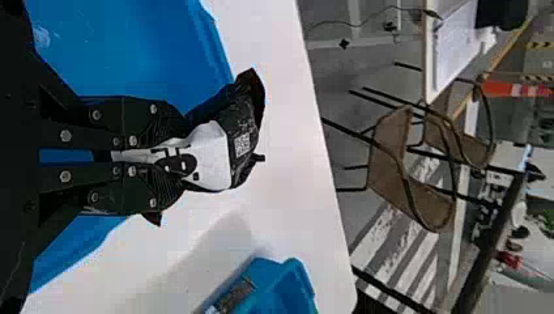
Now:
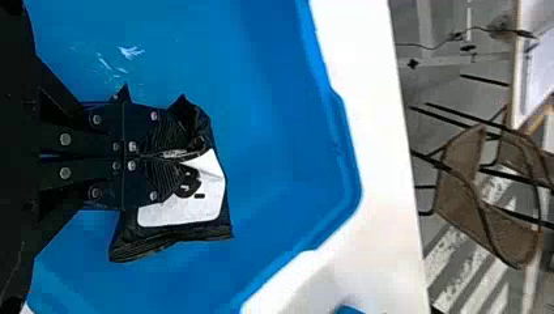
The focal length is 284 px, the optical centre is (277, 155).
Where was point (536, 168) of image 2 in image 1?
[453, 145]
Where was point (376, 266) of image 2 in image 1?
[291, 219]
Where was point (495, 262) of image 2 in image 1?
[427, 236]
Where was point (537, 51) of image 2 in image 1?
[443, 32]
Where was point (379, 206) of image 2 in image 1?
[289, 158]
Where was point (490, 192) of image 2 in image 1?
[421, 173]
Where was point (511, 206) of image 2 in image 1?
[439, 185]
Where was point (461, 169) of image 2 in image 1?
[391, 146]
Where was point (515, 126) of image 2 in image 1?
[428, 100]
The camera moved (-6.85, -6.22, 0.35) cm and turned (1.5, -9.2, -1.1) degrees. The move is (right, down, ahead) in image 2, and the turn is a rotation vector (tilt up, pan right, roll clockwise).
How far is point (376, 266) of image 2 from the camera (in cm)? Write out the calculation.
Same point in image 1: (291, 219)
Lens distortion: small
Without the rotation = (291, 219) rotated by (-1.5, 9.2, 1.1) degrees = (336, 229)
Parallax in x = 336 - 376 = -40 px
Pixels from centre = 336 - 277 = 59 px
Depth = (focal length · move right - pixels from centre · move ahead) / parallax = (284 · (-6.85) - 59 · 0.35) / (-40) = (-1945.4 - 20.65) / (-40) = -1966.05 / (-40) = 49.2 cm
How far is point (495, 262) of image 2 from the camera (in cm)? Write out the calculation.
Same point in image 1: (427, 236)
Lens distortion: small
Without the rotation = (427, 236) rotated by (-1.5, 9.2, 1.1) degrees = (491, 257)
Parallax in y = 257 - 262 = -5 px, too small to triangulate
Estimated depth ≈ 368.7 cm
